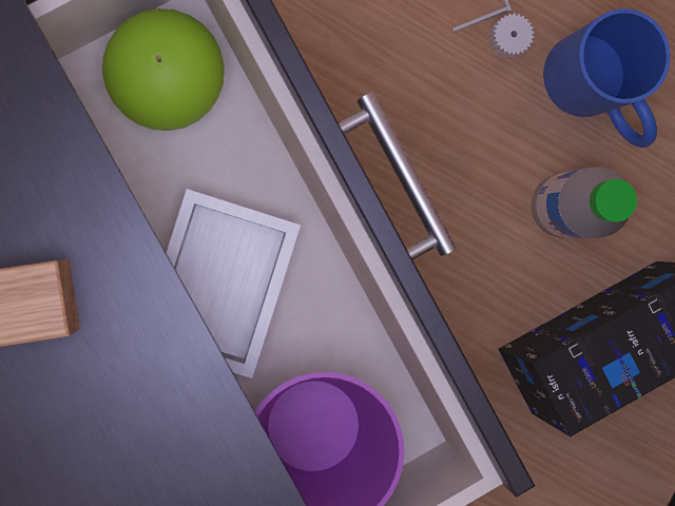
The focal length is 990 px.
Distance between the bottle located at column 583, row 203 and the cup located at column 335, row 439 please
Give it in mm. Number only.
248
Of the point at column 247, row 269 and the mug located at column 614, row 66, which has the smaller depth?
point at column 247, row 269
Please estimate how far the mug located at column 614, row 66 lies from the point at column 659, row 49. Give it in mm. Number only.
74
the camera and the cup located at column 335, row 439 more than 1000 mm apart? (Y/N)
N
